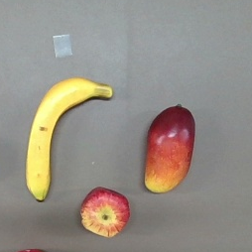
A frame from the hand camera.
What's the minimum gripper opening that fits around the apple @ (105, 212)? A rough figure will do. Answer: Roughly 66 mm
